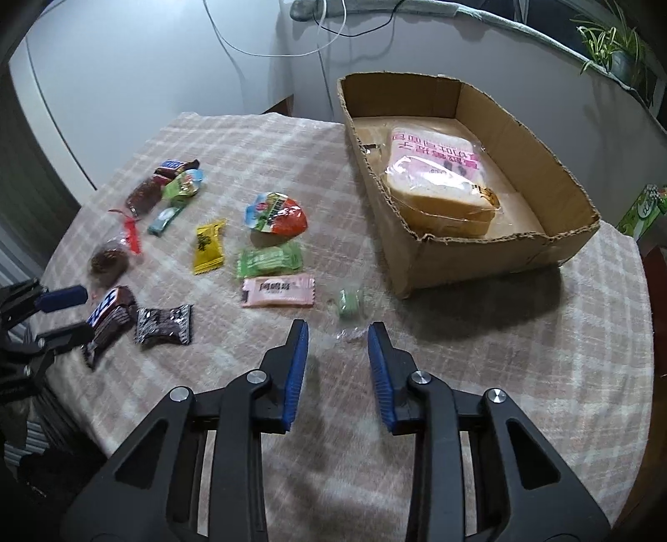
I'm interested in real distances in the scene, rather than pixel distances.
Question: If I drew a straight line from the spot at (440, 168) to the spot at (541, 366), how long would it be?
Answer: approx. 152 mm

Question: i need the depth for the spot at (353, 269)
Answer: approx. 169 mm

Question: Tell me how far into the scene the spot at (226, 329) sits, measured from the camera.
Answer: approx. 149 mm

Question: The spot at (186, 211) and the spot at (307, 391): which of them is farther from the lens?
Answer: the spot at (186, 211)

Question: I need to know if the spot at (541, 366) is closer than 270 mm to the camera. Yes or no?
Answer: yes

